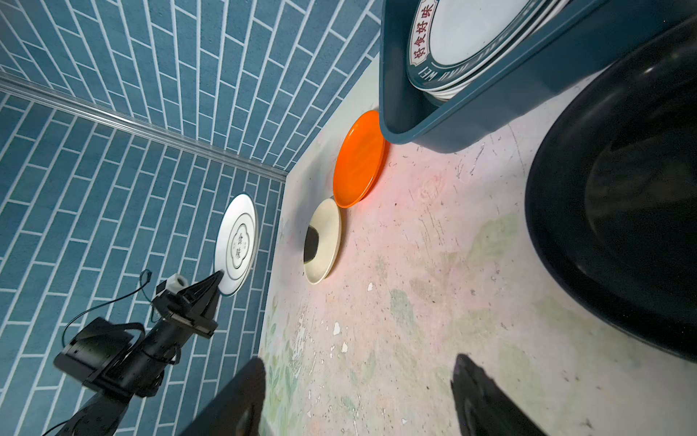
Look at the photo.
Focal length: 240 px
(1) distance camera the black plate at pixel column 622, row 207
[inches]
Solution: about 5.2 inches
(2) dist the black plate at pixel column 622, row 207 to point column 457, row 231, in inches?
Solution: about 4.3 inches
(3) Please compute the straight-line distance between point column 450, row 230 and point column 145, row 158. [inches]
Solution: about 35.5 inches
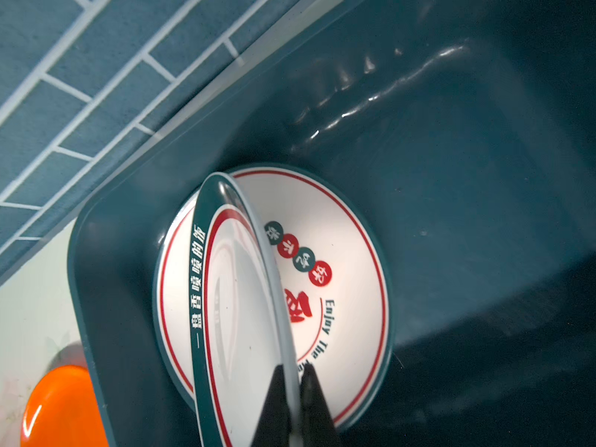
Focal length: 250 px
(4) distance camera point column 138, row 387
[inches]
Solution: about 7.3 inches
(5) dist the lettered plate at pixel column 346, row 290 to point column 157, row 135, in inches?
Solution: about 10.3 inches
(6) Please compute the straight-line distance between point column 502, row 34 and point column 132, row 87. [inches]
Solution: about 11.6 inches
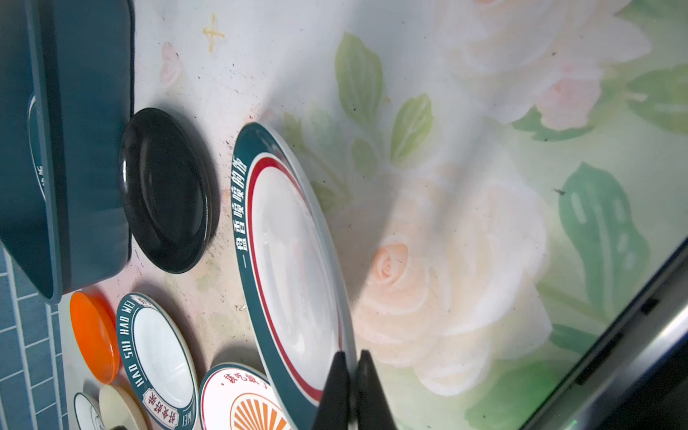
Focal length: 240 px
(7) distance camera point column 276, row 280
[inches]
Solution: about 8.0 inches
(8) dist point column 306, row 33 to point column 266, row 29, in inches?
Solution: about 1.4 inches
(9) Please compute the straight-line distance between point column 73, row 396 and point column 418, row 328. [inches]
Solution: about 35.4 inches
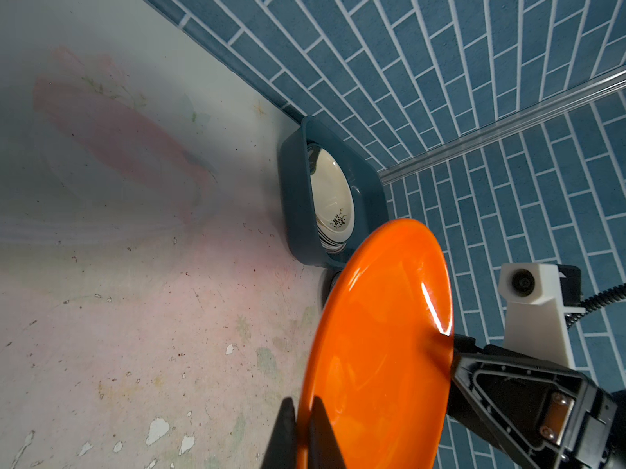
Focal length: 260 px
(10) distance camera the cream plate at pixel column 330, row 191
[inches]
Solution: about 20.2 inches
(11) dist point column 313, row 255 to the cream plate at pixel column 330, row 191, in inches?
Solution: about 5.9 inches
(12) Please compute the straight-line distance between point column 498, row 233 and point column 550, row 378. [inches]
Solution: about 24.7 inches
